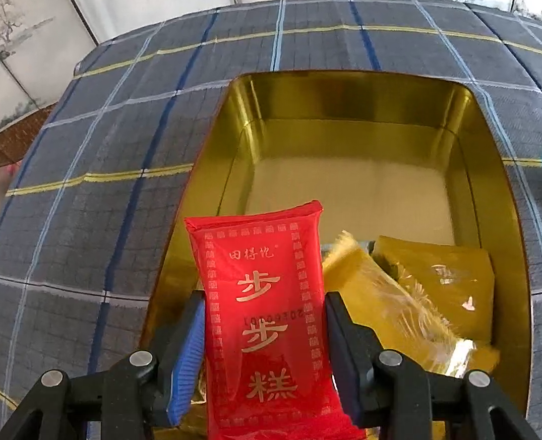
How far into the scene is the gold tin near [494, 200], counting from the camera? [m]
approximately 0.147 meters
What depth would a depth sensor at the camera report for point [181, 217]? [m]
approximately 0.157 meters
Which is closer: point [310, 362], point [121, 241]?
point [310, 362]
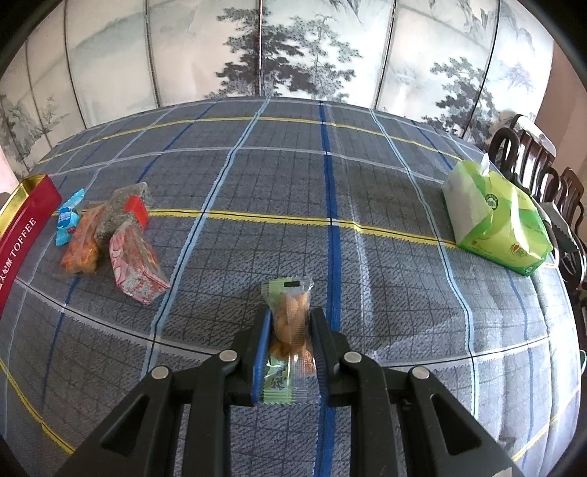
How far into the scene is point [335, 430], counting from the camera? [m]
approximately 0.089 meters
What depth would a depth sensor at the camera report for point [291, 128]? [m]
approximately 0.279 meters
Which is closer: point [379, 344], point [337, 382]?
point [337, 382]
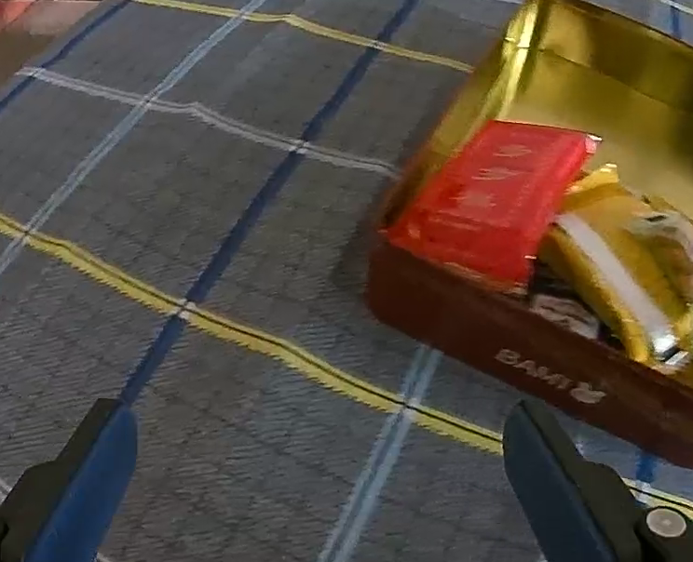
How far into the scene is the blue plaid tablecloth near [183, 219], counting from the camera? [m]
approximately 0.269 meters
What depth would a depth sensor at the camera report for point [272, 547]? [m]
approximately 0.188 meters
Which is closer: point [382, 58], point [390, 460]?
point [390, 460]
